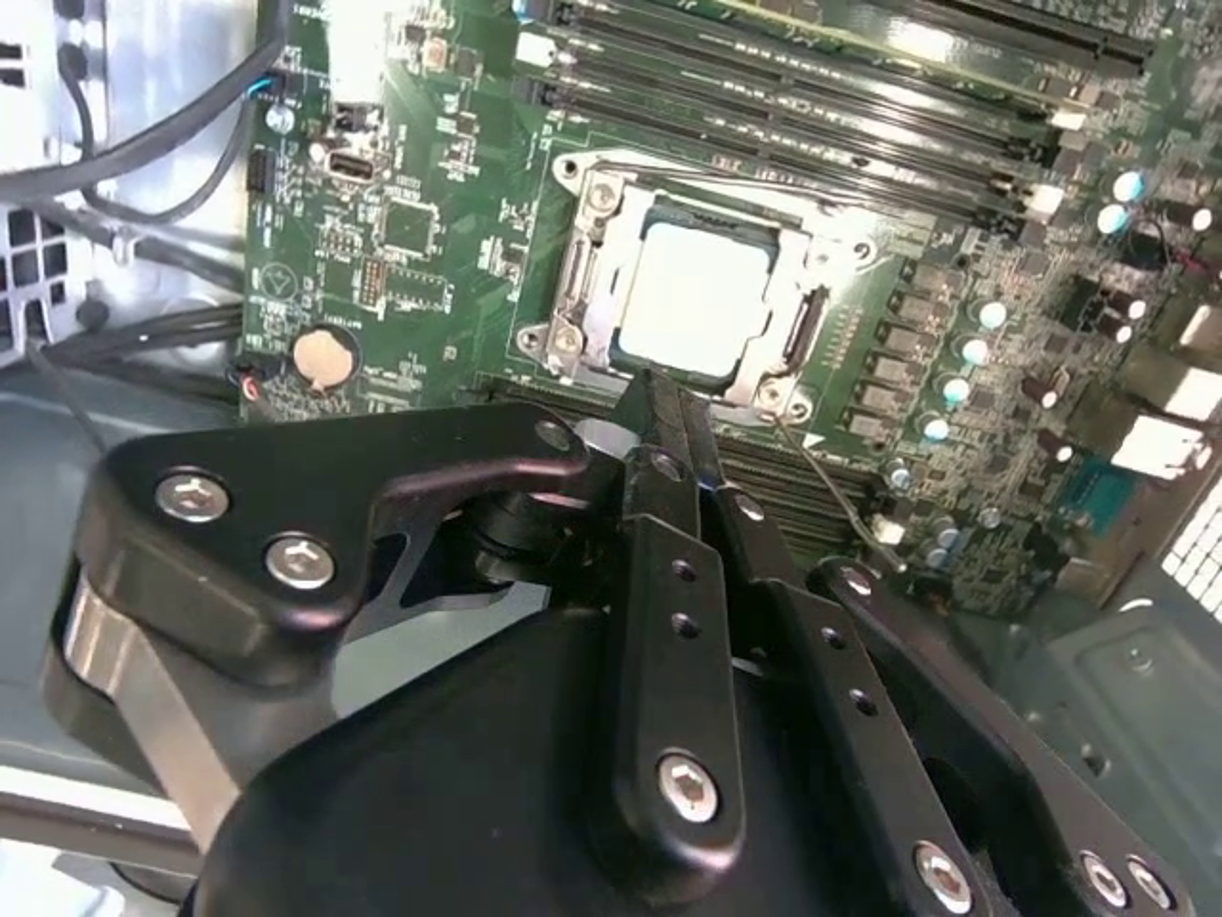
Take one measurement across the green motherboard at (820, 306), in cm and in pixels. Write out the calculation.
Physical span ≈ 30.4 cm
Opposite edges: (249, 306), (1200, 306)
Span in the image = 1200 − 249 = 951 px
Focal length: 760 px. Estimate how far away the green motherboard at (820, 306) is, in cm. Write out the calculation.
Distance = focal length × physical span / span in the image = 760 × 30.4 / 951 = 24.3 cm
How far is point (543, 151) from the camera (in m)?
0.23
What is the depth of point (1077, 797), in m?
0.09
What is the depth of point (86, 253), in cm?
26.3
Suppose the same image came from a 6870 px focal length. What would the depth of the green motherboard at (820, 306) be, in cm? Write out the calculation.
Distance = focal length × physical span / span in the image = 6870 × 30.4 / 951 = 219.6 cm
